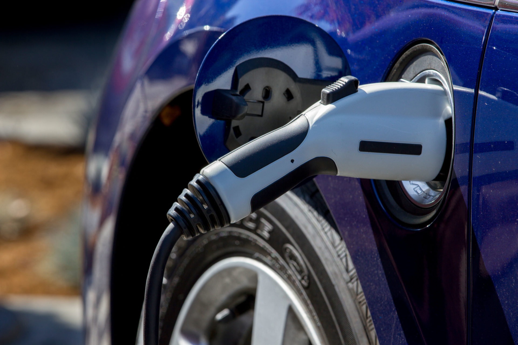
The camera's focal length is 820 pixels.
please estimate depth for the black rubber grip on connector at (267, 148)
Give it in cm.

61.0 centimeters

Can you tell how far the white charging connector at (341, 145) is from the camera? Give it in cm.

60.4 centimeters

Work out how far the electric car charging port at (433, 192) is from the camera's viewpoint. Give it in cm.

61.7 centimeters

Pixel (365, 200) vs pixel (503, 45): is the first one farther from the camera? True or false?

True

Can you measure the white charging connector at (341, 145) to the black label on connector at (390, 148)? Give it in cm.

3.6 centimeters

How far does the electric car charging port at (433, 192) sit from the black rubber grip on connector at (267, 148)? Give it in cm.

12.9 centimeters

